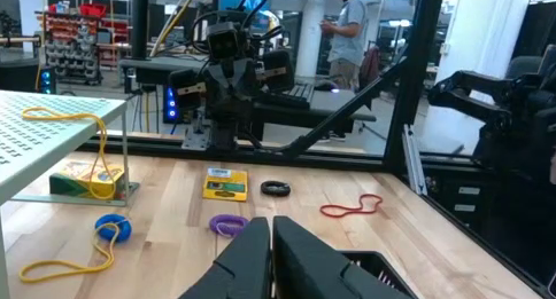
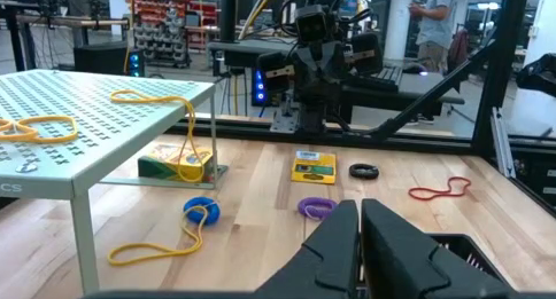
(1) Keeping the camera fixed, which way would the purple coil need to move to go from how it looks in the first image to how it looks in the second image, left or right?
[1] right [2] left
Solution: [1] right
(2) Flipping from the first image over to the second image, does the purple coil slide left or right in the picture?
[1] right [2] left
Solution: [1] right
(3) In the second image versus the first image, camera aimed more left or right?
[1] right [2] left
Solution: [2] left
